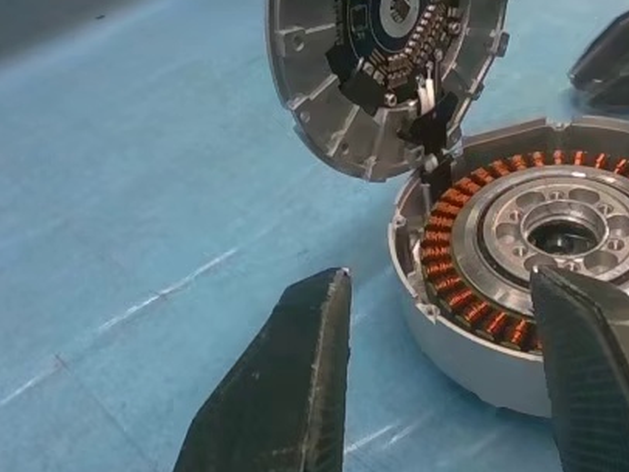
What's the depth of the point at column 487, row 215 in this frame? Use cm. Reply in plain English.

Roughly 16.7 centimeters.

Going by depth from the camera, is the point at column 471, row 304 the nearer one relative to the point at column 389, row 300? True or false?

True

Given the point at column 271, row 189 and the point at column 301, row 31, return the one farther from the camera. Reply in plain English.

Farther: the point at column 271, row 189

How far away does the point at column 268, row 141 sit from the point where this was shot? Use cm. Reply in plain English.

I'd estimate 27.4 centimeters.

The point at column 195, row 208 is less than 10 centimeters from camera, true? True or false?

False

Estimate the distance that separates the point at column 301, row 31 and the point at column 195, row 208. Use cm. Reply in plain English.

My estimate is 12.5 centimeters.

